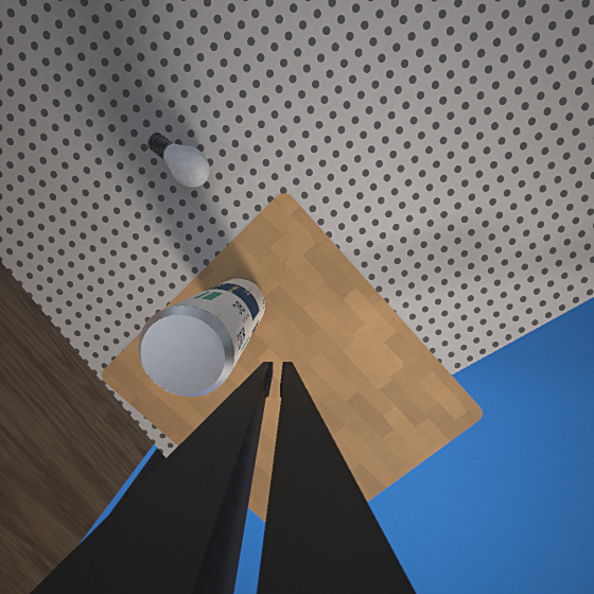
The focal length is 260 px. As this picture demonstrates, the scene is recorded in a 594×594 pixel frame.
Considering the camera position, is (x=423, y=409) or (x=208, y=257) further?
(x=423, y=409)

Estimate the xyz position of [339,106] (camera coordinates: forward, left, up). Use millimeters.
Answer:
(235, -39, 173)

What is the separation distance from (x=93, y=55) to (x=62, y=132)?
0.073 metres

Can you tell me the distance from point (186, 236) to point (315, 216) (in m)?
0.130

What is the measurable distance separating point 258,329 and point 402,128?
0.236 m

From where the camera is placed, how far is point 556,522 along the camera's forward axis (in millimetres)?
1143

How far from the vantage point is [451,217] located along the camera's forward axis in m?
0.251

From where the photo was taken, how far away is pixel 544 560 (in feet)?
3.878

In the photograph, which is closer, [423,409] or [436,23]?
[436,23]

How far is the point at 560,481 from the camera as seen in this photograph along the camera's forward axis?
3.620 ft

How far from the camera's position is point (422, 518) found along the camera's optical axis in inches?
45.24

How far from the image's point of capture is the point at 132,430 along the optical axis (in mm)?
645

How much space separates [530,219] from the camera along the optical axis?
25.0 centimetres

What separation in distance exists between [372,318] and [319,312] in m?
0.056

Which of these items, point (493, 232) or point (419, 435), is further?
point (419, 435)

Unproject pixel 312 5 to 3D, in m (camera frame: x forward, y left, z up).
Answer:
(0.221, -0.013, 0.248)

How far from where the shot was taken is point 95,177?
0.249m
